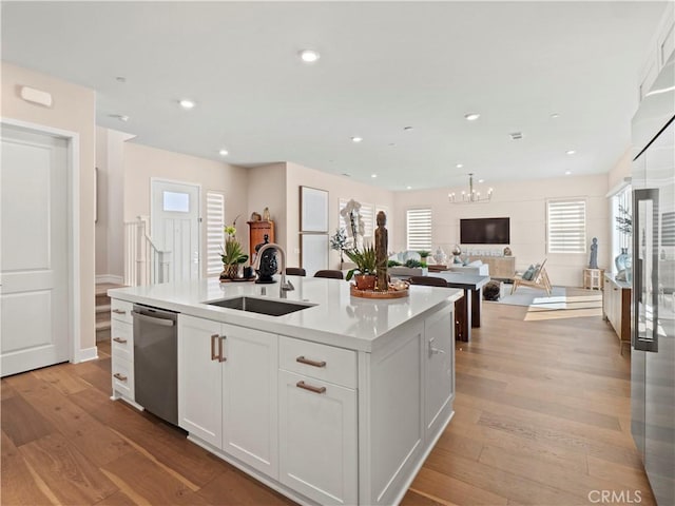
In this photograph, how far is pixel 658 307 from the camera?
58.2 inches

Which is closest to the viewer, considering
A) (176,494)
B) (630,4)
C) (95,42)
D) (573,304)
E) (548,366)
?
(176,494)

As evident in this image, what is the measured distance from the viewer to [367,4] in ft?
7.38

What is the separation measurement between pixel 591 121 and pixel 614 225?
4.86 meters

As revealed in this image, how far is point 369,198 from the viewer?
32.4 feet

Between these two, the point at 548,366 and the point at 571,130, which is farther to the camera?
the point at 571,130

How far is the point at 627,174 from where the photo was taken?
623 centimetres

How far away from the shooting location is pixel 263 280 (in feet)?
9.61

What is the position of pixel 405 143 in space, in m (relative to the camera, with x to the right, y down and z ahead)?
(1.09, -1.74, 5.57)

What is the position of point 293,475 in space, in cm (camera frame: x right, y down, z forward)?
(-20, 101, 159)

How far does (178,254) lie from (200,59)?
3882mm

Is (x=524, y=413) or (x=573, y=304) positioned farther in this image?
(x=573, y=304)

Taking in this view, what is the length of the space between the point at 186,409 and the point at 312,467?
96 centimetres

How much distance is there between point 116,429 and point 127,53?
112 inches

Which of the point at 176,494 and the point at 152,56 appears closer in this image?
the point at 176,494

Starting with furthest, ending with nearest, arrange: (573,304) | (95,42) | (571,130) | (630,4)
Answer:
1. (573,304)
2. (571,130)
3. (95,42)
4. (630,4)

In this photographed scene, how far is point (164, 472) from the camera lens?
1.86m

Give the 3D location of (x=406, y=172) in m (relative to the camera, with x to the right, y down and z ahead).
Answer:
(1.57, -1.83, 7.92)

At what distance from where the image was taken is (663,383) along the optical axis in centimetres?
146

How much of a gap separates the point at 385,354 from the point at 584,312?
5.74 metres

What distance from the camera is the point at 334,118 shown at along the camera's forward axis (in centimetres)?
436

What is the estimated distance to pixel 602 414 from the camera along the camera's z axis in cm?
245

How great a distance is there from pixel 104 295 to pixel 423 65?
470 cm
